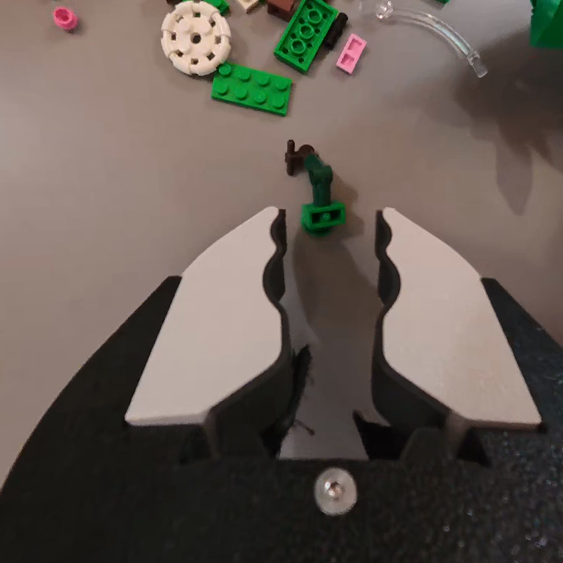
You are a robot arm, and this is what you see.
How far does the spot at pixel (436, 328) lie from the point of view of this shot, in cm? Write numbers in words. eight centimetres
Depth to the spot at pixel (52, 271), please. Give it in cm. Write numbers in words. sixteen centimetres
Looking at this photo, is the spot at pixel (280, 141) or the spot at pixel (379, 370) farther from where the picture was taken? the spot at pixel (280, 141)
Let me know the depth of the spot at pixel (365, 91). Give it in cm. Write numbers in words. sixteen centimetres
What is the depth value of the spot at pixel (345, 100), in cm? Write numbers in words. sixteen centimetres
